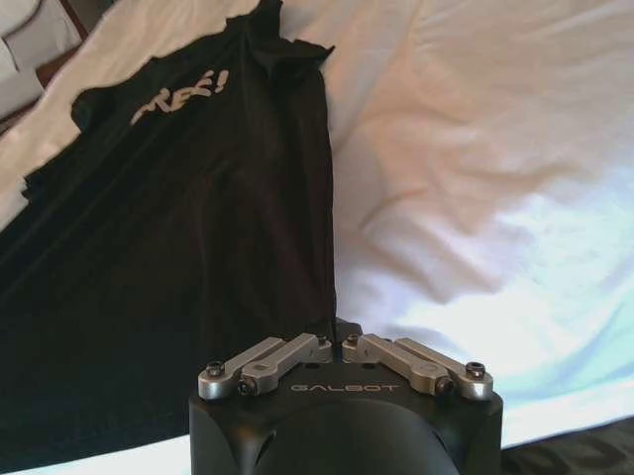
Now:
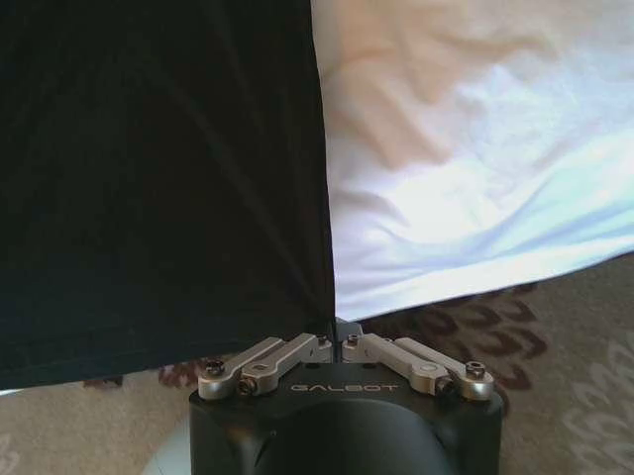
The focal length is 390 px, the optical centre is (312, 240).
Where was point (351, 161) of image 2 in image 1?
[401, 296]
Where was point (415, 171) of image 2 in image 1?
[470, 301]
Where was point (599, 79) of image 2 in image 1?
out of view
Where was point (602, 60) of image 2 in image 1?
out of view
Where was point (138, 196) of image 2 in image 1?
[199, 346]
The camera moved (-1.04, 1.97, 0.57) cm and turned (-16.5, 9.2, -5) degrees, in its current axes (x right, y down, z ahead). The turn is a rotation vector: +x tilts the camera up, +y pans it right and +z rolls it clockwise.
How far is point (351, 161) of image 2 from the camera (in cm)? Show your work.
Same point in image 1: (401, 296)
Lens distortion: small
Without the rotation = (401, 296) rotated by (16.5, -9.2, 5) degrees = (336, 188)
Disparity in y = 188 - 161 = 27 px
Pixels from centre = 188 - 240 = -52 px
Depth = (focal length * move down - pixels from centre * move ahead) / disparity = (390 * 1.97 - (-52) * 0.57) / 27 = (768.3 - (-29.64)) / 27 = 797.94 / 27 = 29.6 cm
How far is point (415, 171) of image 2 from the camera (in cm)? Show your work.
Same point in image 1: (470, 301)
Lens distortion: small
Without the rotation = (470, 301) rotated by (16.5, -9.2, 5) degrees = (399, 198)
Disparity in y = 198 - 171 = 27 px
Pixels from centre = 198 - 240 = -42 px
Depth = (focal length * move down - pixels from centre * move ahead) / disparity = (390 * 1.97 - (-42) * 0.57) / 27 = (768.3 - (-23.94)) / 27 = 792.24 / 27 = 29.3 cm
